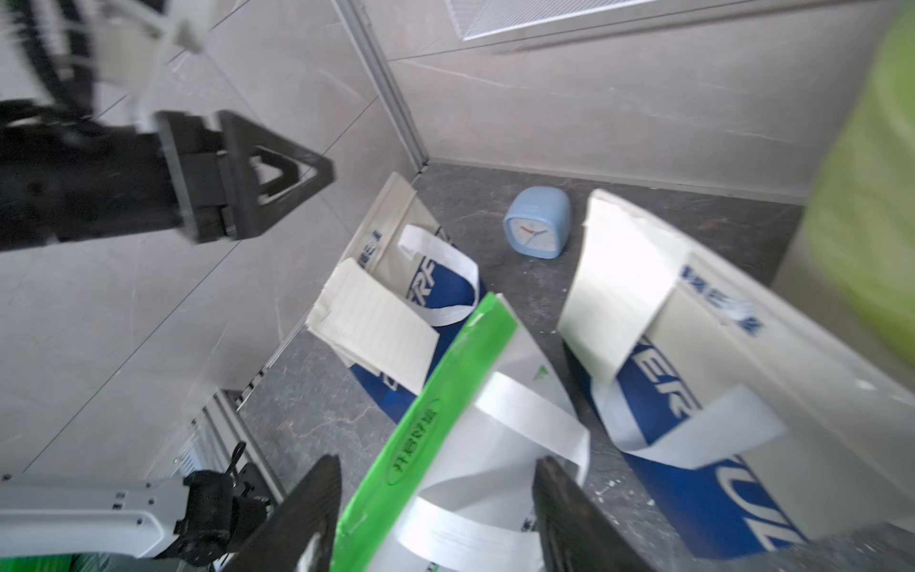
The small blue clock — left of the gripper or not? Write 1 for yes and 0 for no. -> 0
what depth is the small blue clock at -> 47.3 cm
